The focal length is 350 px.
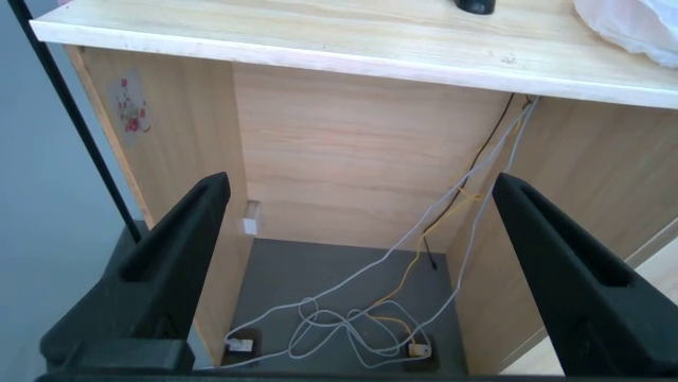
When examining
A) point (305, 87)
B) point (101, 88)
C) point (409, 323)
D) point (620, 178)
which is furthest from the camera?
point (409, 323)

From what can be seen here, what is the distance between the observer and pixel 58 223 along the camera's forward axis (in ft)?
3.36

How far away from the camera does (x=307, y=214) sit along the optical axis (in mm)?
1255

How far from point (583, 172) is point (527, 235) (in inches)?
29.08

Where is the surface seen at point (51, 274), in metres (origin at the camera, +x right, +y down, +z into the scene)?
(-0.848, 0.223, 1.038)

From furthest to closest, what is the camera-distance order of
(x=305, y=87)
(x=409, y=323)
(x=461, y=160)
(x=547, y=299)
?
(x=409, y=323) > (x=461, y=160) > (x=305, y=87) > (x=547, y=299)

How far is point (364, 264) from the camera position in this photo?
1.32 m

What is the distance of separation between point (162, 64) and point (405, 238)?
1021 mm

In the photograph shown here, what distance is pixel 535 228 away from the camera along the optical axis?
10.7 centimetres

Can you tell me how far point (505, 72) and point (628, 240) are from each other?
1.583 ft

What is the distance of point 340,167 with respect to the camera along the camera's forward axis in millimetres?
1090

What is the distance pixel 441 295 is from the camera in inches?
49.89

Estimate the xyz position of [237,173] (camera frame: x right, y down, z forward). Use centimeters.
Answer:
(-29.2, -7.2, 102.5)

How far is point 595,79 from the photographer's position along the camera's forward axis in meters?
0.32

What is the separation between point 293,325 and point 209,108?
29.59 inches

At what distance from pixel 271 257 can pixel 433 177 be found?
0.65 metres

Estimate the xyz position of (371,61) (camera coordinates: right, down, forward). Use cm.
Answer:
(2.8, -11.4, 29.3)

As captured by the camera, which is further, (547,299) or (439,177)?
(439,177)

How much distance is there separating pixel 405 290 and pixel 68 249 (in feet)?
3.61

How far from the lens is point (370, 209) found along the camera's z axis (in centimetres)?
122.4

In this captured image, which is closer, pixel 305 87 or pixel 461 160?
pixel 305 87

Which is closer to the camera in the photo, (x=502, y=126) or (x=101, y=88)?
(x=101, y=88)

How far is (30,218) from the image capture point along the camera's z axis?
0.95 meters
